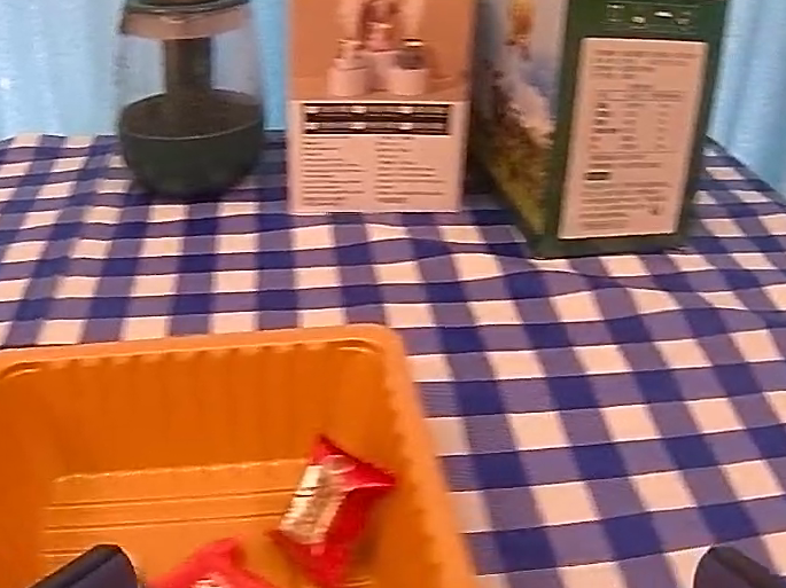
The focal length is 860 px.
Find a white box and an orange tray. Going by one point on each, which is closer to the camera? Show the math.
White box: at (381, 86), depth ≈ 60.9 cm
Orange tray: at (200, 378), depth ≈ 41.7 cm
Depths: 41.7 < 60.9
Closer to the camera: orange tray
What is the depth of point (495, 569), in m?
0.394
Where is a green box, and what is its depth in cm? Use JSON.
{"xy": [599, 92], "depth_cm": 55.0}
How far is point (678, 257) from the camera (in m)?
0.629
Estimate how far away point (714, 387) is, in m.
0.509
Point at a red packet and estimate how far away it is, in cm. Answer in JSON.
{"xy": [332, 510], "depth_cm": 36.5}
